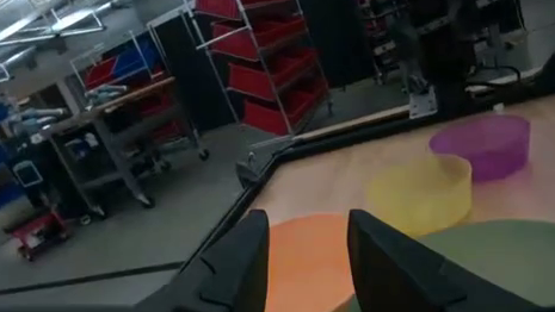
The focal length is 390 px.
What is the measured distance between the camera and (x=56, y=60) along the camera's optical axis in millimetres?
4522

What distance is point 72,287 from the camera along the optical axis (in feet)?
7.047

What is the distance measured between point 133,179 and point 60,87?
7.297ft

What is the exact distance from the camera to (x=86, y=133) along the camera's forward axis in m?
2.928

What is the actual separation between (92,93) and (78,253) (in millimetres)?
1455

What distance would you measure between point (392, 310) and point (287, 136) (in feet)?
8.735

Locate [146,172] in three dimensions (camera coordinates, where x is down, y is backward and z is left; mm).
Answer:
(153, -3632, 1234)

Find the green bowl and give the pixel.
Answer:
(515, 287)

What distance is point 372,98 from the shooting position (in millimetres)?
3349

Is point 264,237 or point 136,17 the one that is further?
point 136,17

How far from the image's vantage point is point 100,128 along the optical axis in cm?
283.6

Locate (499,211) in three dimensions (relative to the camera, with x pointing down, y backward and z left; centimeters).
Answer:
(5.7, -39.6, -22.9)

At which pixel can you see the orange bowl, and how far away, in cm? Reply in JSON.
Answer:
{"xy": [300, 287], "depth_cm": 40.2}

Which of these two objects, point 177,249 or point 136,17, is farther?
point 136,17

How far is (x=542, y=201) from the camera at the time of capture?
0.384m

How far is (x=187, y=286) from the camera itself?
0.209ft

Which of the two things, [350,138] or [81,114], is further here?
[81,114]

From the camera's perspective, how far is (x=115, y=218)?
119.41 inches

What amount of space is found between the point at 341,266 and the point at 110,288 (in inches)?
74.33
